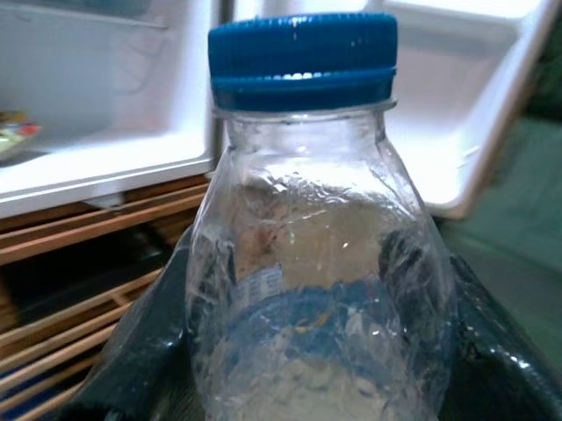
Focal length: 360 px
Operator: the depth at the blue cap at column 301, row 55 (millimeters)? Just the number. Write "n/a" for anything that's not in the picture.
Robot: 58
